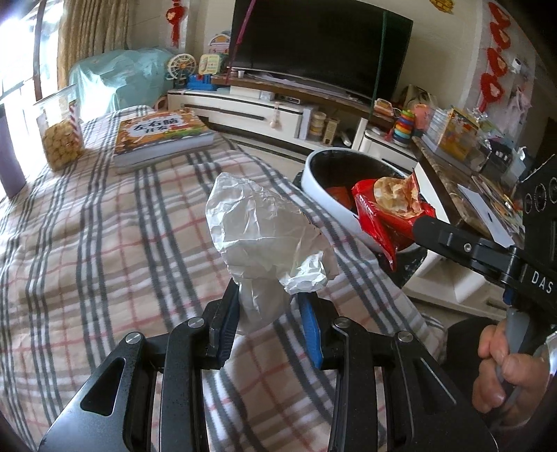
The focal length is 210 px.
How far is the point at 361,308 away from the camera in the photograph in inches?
6.29

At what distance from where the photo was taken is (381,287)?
0.172 meters

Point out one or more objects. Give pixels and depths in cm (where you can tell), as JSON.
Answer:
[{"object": "torn red snack wrapper", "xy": [379, 212], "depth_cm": 13.2}, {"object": "TV", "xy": [320, 45]}, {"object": "white trash bin", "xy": [313, 181], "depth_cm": 23.4}, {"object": "thick book", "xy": [163, 138], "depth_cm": 27.7}, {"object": "white cabinet", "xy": [243, 111], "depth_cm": 130.1}, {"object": "purple cup", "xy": [10, 167]}]

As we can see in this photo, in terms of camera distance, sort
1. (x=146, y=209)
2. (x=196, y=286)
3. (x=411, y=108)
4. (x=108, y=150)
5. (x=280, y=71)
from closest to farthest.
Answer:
(x=196, y=286)
(x=146, y=209)
(x=108, y=150)
(x=411, y=108)
(x=280, y=71)

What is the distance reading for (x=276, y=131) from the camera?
1321 millimetres

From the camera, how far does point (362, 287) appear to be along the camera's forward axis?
0.172m

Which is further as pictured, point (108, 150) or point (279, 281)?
point (108, 150)

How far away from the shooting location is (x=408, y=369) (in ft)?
0.154

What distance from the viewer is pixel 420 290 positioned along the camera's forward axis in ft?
2.047

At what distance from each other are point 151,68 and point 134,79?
0.178 m

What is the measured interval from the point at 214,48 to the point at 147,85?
2.084 ft

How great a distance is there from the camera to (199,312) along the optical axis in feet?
0.474

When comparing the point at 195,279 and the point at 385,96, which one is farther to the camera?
the point at 385,96

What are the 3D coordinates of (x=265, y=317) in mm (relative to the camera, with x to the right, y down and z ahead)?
(-1, 47, 108)

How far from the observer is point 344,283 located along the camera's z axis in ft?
0.571

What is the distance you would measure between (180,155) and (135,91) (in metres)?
1.535

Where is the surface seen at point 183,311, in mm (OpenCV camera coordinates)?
(-63, 61, 143)

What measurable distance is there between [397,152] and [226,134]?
1181 millimetres
